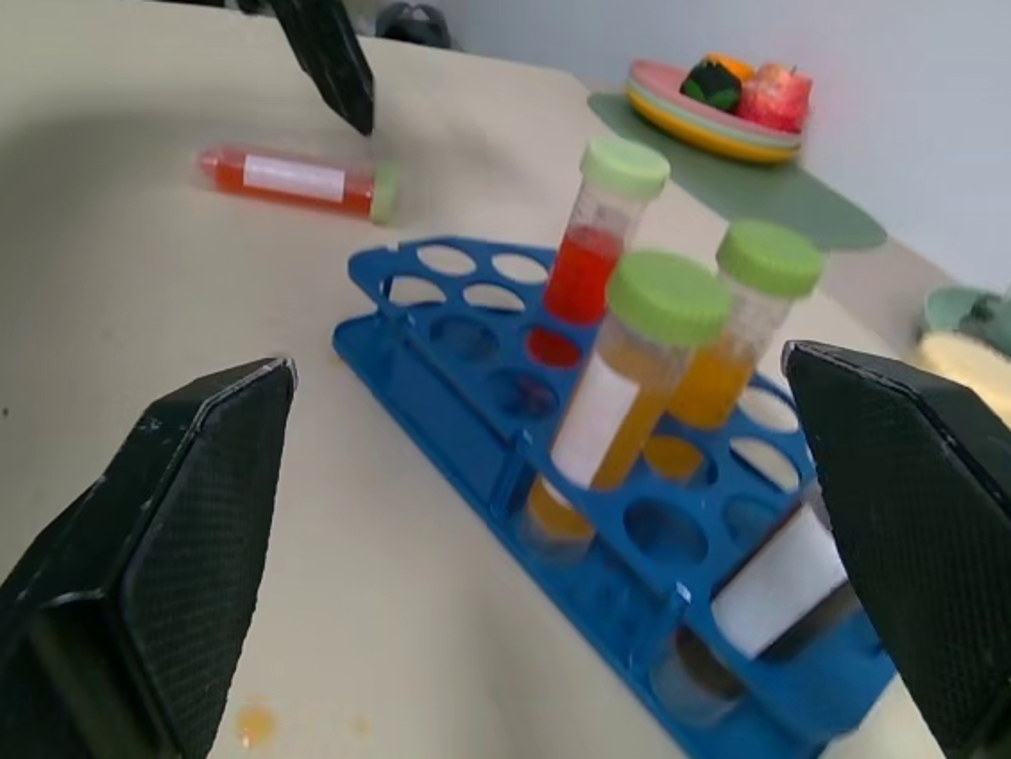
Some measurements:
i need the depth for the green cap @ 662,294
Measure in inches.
It's 7.9 inches away.
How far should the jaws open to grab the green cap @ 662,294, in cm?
3.4 centimetres, roughly.
